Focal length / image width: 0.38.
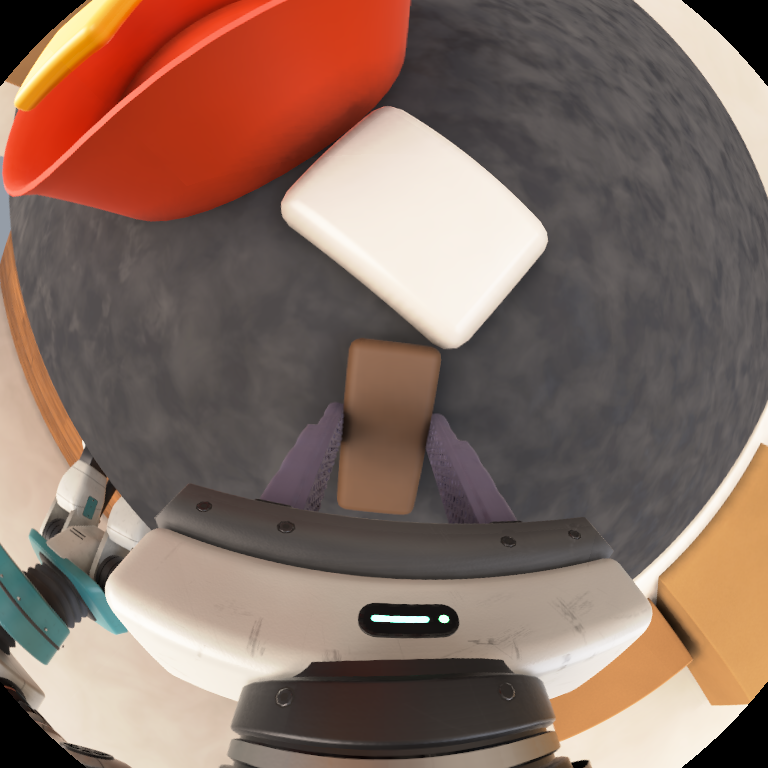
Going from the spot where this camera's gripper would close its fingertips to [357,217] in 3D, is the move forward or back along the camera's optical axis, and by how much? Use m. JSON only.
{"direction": "back", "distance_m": 0.052}

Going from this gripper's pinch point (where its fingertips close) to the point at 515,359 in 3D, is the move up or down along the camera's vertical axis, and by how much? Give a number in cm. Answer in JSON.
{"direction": "up", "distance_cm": 4.8}

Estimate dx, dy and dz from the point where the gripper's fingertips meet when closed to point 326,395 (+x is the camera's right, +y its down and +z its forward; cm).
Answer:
(-4.4, -2.0, 1.0)

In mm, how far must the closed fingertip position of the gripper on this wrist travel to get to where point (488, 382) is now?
85

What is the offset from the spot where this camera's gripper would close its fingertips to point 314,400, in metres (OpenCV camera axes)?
(-0.054, -0.016, 0.011)

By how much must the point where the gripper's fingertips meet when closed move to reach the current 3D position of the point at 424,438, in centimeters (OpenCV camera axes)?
(2.6, 0.8, -1.3)

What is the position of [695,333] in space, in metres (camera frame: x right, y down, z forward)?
(0.371, -0.060, 0.202)

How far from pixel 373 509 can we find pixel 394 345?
122 mm

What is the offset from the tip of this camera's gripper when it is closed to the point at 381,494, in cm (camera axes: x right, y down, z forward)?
(-0.3, 5.2, -0.4)

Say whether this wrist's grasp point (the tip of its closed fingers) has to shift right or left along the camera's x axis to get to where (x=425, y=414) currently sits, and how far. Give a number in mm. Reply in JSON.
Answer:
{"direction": "right", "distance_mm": 26}

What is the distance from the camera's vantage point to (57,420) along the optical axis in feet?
3.29

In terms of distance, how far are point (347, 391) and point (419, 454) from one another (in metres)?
0.07

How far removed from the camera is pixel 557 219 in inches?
7.19

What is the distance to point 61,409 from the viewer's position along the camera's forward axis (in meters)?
0.98

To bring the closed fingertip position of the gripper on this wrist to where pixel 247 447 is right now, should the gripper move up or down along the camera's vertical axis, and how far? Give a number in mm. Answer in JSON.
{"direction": "down", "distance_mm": 26}

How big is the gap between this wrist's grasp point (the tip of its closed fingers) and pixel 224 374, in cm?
13.5

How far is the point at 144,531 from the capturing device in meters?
0.43

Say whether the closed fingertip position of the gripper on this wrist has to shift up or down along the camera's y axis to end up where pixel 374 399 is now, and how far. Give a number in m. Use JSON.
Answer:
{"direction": "up", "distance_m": 0.019}

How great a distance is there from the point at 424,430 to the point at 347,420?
51 millimetres

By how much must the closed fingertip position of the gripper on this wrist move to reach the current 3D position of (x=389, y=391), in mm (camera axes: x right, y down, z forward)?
(2, -24, -22)
